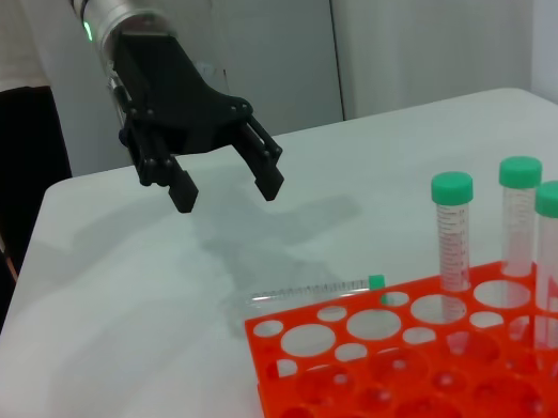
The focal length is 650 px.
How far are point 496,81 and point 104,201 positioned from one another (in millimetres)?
660

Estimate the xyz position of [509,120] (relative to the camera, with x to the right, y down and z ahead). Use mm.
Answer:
(275, -106, 777)

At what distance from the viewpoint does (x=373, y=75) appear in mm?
1554

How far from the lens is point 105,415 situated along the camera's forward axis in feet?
1.330

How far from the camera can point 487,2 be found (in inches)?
40.08

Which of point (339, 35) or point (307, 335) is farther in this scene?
point (339, 35)

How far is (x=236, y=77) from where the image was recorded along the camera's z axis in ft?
6.028

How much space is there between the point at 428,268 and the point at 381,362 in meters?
0.187

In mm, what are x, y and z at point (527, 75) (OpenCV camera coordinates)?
(334, -179, 877)

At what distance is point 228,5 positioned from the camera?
1.754m

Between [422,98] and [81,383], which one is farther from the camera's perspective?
[422,98]

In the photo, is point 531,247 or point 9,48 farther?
point 9,48

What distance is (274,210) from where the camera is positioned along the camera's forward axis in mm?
638

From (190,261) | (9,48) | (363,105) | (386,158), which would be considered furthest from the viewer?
(363,105)

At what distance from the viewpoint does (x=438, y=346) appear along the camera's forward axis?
337 mm

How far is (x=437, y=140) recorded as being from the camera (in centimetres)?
74.9

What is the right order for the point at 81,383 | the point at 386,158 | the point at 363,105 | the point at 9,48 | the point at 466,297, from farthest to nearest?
the point at 363,105
the point at 9,48
the point at 386,158
the point at 81,383
the point at 466,297

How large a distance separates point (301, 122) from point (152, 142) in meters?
1.507

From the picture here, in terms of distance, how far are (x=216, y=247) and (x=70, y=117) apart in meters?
1.348

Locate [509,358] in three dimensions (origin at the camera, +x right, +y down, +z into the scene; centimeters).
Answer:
(11.5, 7.5, 32.2)

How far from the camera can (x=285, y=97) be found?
1.865 metres

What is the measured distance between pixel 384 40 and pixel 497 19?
45.4 centimetres

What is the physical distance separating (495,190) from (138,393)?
381 mm
